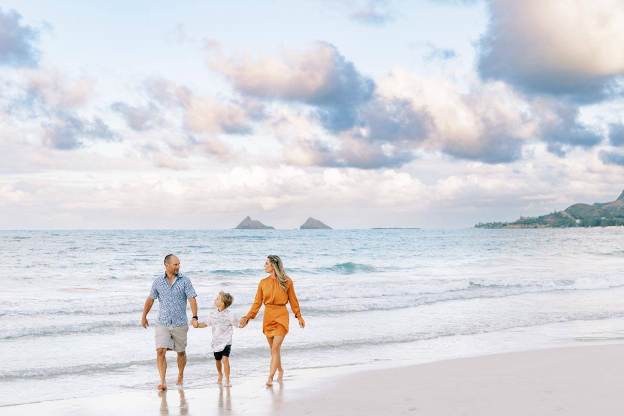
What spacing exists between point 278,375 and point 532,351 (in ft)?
17.0

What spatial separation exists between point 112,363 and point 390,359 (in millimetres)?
5449

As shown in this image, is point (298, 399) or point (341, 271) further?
point (341, 271)

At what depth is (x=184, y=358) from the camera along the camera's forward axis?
9.59 meters

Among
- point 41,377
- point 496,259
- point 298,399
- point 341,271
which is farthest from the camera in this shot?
point 496,259

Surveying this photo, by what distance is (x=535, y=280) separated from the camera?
2778cm

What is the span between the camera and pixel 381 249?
6866 cm

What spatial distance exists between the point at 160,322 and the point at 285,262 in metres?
39.9

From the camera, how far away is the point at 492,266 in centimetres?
4107

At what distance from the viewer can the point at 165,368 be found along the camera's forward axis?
9.17 m

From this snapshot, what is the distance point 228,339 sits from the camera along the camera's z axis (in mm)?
9454

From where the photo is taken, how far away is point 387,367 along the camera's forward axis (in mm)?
10516

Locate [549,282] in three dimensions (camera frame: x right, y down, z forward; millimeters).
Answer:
(10932, 3449, 26562)

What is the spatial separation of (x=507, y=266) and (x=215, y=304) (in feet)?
114

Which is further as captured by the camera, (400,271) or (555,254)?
(555,254)

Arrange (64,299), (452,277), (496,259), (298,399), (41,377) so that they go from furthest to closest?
1. (496,259)
2. (452,277)
3. (64,299)
4. (41,377)
5. (298,399)

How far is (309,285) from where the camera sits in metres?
27.6

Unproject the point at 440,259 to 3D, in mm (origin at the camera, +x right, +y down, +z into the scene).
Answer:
(11232, 4514, 50466)

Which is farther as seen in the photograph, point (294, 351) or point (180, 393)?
point (294, 351)

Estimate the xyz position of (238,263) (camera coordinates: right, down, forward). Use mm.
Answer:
(-5675, 4310, 45226)

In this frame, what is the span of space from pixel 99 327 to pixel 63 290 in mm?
11267

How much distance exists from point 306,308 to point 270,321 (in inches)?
367

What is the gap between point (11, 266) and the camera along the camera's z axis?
38076mm
